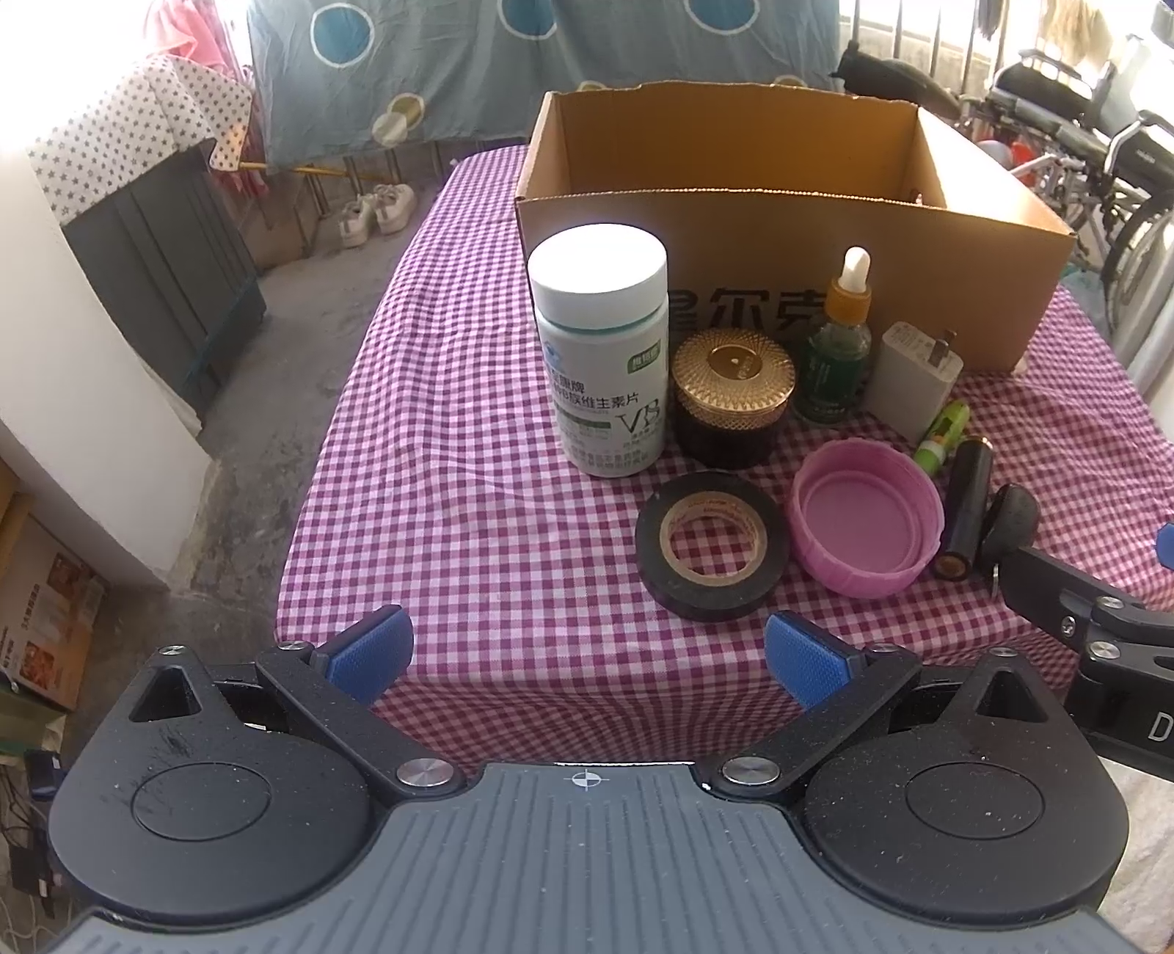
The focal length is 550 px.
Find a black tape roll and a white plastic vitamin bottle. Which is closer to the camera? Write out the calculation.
Black tape roll: pixel (712, 545), depth ≈ 21.6 cm
White plastic vitamin bottle: pixel (600, 360), depth ≈ 18.8 cm
Depths: 18.8 < 21.6
Closer to the camera: white plastic vitamin bottle
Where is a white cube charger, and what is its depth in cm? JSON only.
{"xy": [914, 379], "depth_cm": 21.9}
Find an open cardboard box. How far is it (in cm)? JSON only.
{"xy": [954, 250], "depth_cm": 19.9}
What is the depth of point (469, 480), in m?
0.247
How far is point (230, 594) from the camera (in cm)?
72.4
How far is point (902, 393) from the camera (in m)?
0.230
